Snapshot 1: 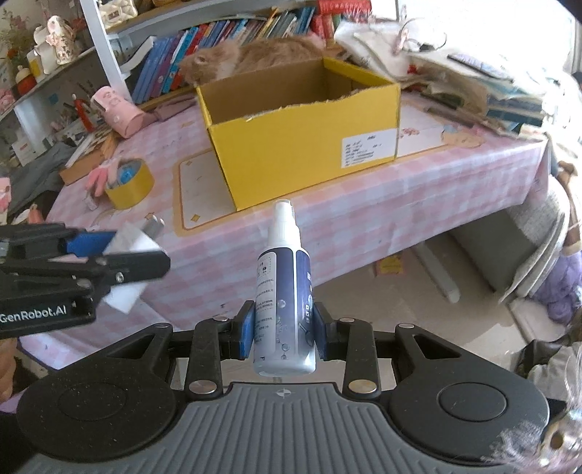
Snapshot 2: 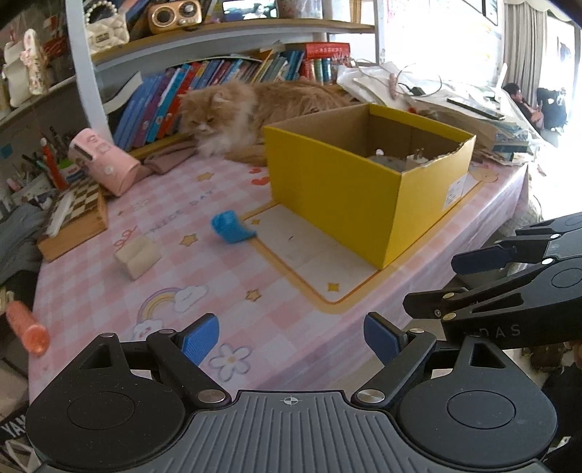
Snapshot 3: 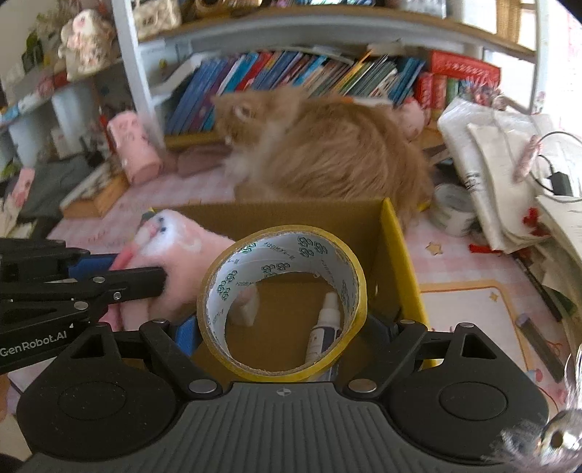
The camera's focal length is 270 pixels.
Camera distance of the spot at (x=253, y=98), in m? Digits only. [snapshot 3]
0.435
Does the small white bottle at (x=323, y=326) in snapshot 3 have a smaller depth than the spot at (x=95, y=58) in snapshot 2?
Yes.
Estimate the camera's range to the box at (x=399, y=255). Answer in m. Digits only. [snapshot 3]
0.189
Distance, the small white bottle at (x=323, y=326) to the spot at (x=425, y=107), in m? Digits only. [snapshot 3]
0.576
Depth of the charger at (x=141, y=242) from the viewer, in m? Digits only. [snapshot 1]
0.146
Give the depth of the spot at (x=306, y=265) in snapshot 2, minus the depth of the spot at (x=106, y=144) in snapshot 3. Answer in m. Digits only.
-0.426
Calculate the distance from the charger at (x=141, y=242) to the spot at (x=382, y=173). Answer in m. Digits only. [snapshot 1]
0.310
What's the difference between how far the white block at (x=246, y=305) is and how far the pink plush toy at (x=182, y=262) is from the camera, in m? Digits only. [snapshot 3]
0.104
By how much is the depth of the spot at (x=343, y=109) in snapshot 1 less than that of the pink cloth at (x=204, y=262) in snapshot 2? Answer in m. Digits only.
0.045
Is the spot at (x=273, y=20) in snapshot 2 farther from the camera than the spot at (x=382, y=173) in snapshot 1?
Yes.
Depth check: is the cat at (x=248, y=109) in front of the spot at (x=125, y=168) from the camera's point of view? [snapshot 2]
No.
